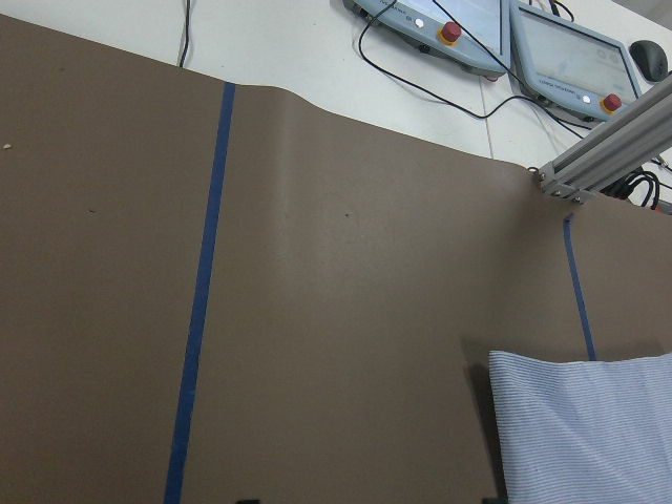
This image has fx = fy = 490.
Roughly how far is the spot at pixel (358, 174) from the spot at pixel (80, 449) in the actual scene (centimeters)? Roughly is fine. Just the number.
32
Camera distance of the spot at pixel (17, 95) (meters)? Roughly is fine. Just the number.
0.37
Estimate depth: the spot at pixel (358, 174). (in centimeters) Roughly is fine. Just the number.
48
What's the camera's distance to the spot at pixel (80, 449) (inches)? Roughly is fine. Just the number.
12
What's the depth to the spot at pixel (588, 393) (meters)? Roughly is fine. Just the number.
0.47
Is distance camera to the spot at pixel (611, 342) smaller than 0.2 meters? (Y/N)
N
